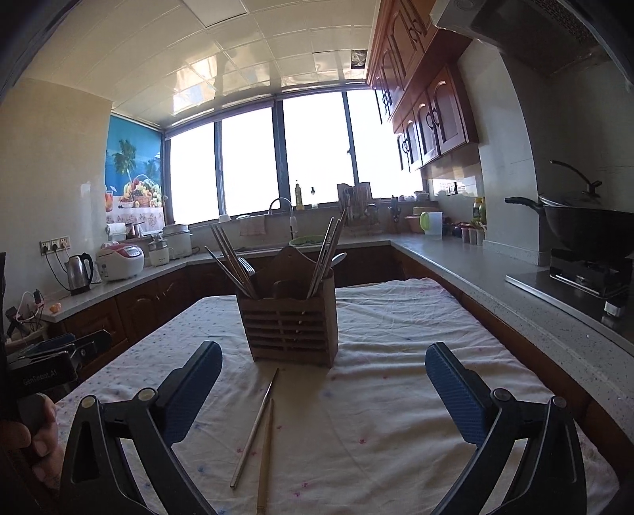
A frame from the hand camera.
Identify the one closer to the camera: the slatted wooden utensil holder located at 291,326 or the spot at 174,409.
spot at 174,409
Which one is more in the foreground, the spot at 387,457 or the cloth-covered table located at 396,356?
spot at 387,457
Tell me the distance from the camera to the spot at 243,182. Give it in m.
2.179
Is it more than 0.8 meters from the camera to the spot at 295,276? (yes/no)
no
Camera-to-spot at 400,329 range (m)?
0.449
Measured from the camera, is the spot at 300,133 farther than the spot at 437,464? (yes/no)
yes
